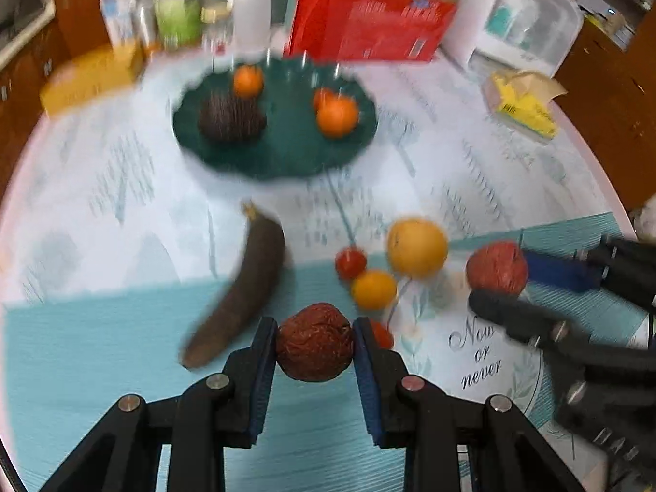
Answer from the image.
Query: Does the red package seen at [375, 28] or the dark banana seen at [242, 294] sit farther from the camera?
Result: red package
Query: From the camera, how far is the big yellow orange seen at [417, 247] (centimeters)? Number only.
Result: 22.3
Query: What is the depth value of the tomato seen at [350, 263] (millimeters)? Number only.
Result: 234
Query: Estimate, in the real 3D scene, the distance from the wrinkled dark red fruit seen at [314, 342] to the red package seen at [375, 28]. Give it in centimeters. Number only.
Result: 44.1
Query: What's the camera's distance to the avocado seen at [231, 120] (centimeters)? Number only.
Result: 25.8
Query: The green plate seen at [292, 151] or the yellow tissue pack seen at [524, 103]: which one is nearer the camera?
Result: green plate
